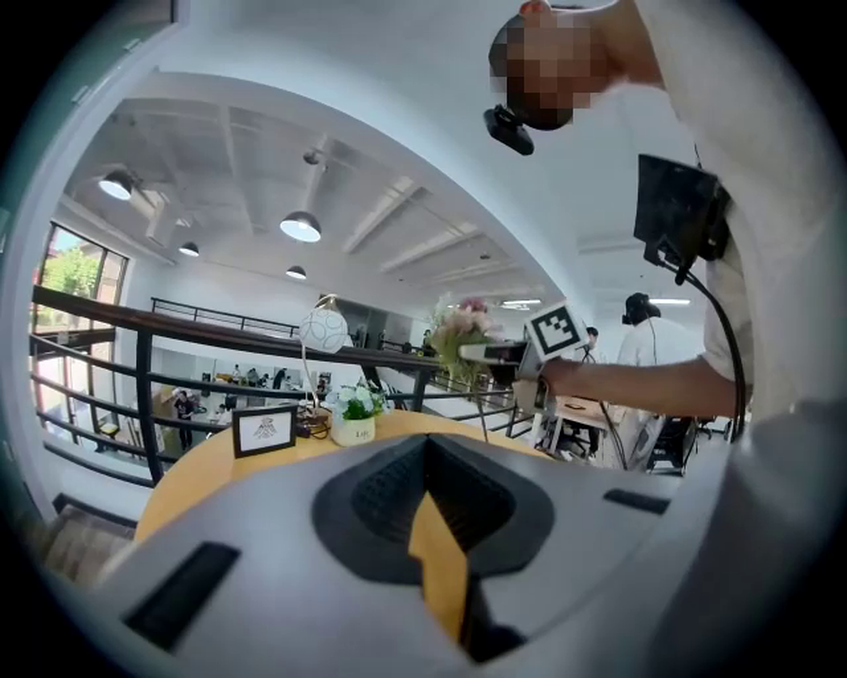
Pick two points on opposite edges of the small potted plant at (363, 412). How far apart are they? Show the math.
True size: about 14.0 cm
Opposite edges: (332, 418), (386, 409)
Size in the image = sqrt((386 - 332)^2 + (418 - 409)^2) = 55 px
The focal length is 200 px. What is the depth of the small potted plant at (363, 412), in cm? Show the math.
Depth = focal length * true size / size in the image = 200 * 14.0 / 55 = 50.9 cm
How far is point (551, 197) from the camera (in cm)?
187.0
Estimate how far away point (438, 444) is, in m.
0.10
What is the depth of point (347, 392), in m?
0.45
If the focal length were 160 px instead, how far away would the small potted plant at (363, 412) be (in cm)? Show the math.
Depth = focal length * true size / size in the image = 160 * 14.0 / 55 = 40.7 cm
